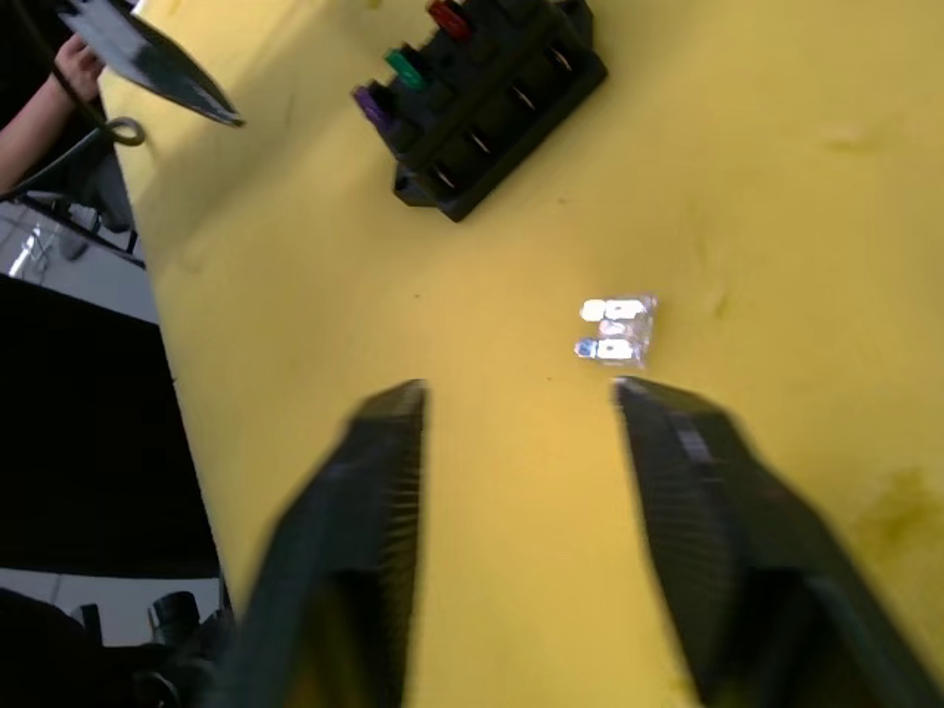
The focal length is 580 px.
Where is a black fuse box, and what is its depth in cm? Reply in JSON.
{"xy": [506, 67], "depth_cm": 16.6}
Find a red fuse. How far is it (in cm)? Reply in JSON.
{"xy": [453, 22], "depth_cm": 16.4}
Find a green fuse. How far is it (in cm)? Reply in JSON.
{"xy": [410, 77], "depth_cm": 16.8}
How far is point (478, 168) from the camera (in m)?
0.182
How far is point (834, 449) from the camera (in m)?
0.114
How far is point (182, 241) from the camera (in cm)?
29.9
